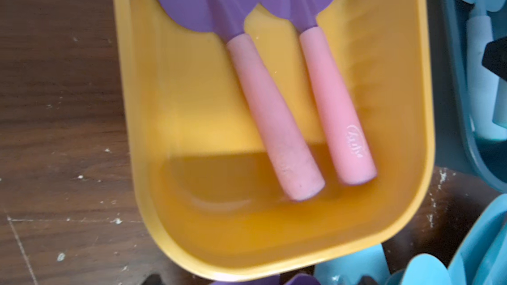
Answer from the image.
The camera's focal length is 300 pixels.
In your own frame, how far and which ways do you need to move to touch the yellow box located at (382, 47) (centimeters)? No need to be exact.
Right: 9 centimetres; up: 3 centimetres; forward: 13 centimetres
